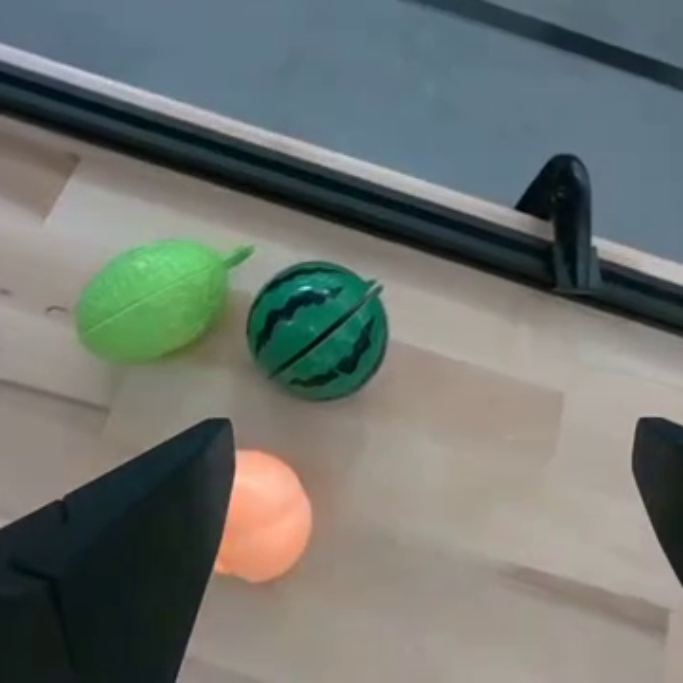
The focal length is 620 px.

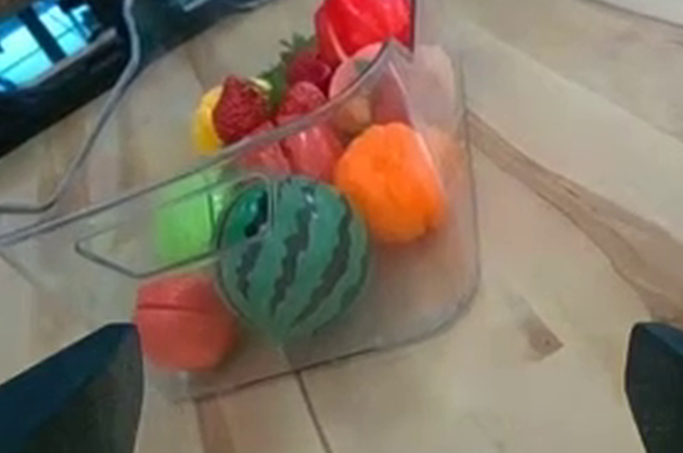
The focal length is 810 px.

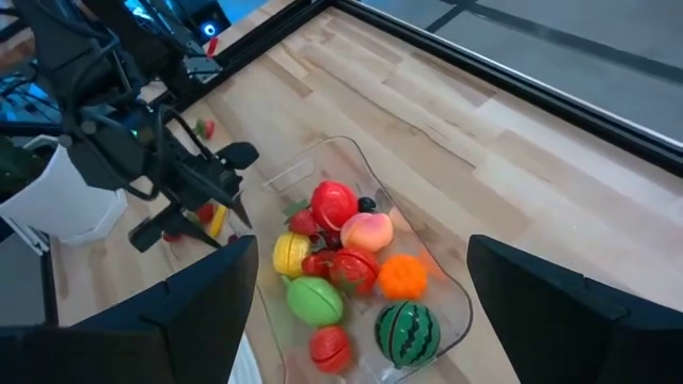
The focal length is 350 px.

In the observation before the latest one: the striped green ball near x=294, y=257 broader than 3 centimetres Yes.
